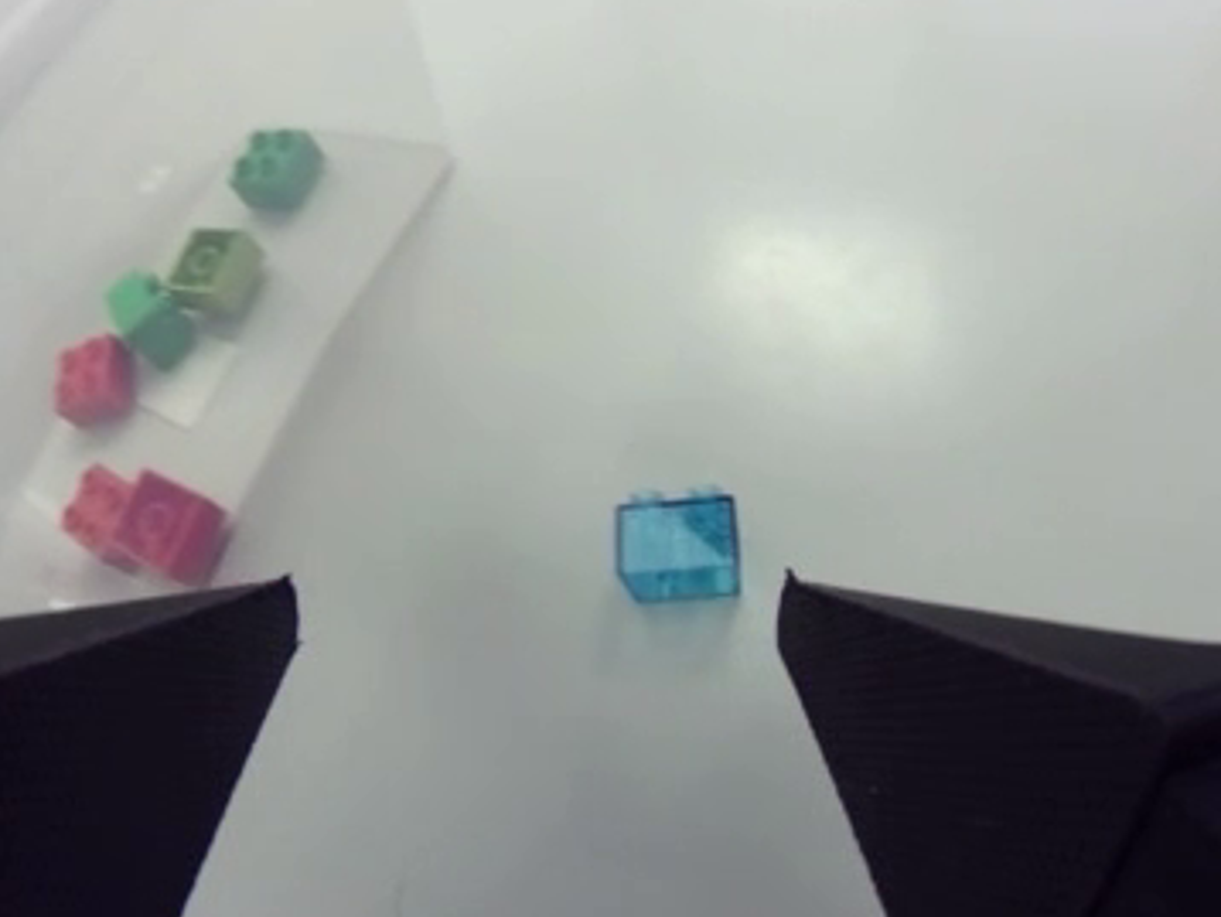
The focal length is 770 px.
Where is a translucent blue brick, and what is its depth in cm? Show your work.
Location: (677, 550)
Edge pixels: (615, 548), (738, 548)
Span in the image = 738 - 615 = 123 px
Actual span ~ 3.1 cm
Distance from the camera = focal length * actual span / span in the image = 770 * 3.1 / 123 = 19.4 cm
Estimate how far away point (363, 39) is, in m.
0.24
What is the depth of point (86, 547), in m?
0.21
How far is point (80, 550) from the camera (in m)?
0.20
